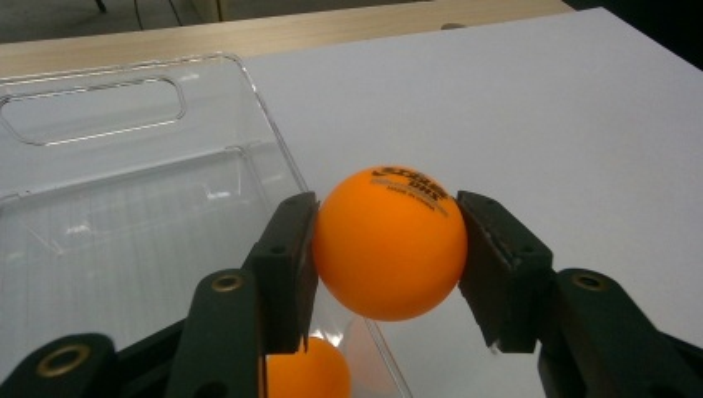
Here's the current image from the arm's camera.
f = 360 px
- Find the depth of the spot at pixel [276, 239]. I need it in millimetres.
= 78
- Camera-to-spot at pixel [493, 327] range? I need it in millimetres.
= 76
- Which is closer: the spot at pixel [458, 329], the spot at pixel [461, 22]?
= spot at pixel [458, 329]
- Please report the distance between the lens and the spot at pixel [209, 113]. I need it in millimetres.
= 238
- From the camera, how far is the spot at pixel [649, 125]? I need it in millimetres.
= 369
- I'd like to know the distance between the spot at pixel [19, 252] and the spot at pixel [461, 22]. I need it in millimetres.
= 515
